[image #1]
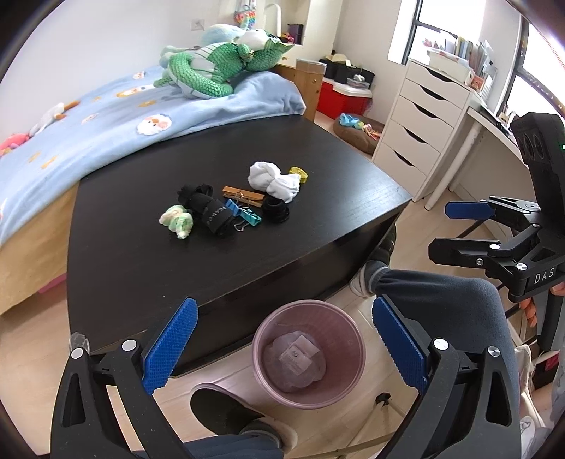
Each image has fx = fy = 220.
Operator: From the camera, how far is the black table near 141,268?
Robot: 21.8 cm
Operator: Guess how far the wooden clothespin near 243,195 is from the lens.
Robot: 29.4 cm
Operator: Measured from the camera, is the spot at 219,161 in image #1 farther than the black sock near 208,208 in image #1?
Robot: yep
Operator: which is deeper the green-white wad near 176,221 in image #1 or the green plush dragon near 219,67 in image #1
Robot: the green plush dragon
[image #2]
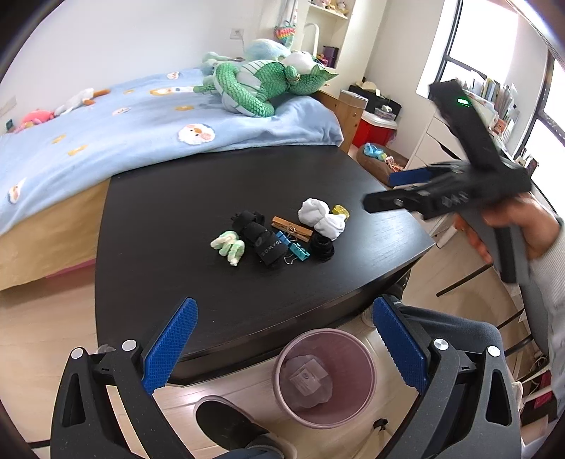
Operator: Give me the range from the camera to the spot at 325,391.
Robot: 46.5 cm
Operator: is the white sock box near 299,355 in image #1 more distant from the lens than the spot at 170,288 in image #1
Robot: yep
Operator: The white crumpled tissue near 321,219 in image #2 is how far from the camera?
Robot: 31.3 cm
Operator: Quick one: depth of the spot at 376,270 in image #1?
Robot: 56.0 cm
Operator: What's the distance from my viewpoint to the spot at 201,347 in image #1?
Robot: 38.8 cm
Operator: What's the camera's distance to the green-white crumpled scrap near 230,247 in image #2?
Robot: 26.0 cm
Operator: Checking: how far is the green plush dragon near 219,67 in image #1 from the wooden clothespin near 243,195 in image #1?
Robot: 44.5 cm
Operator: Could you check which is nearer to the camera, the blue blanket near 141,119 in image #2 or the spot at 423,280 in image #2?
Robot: the blue blanket near 141,119 in image #2
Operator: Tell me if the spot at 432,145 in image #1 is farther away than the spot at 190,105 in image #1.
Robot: yep
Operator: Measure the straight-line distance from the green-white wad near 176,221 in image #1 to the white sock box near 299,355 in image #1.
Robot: 42.4 cm
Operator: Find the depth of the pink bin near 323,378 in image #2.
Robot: 48.8 cm
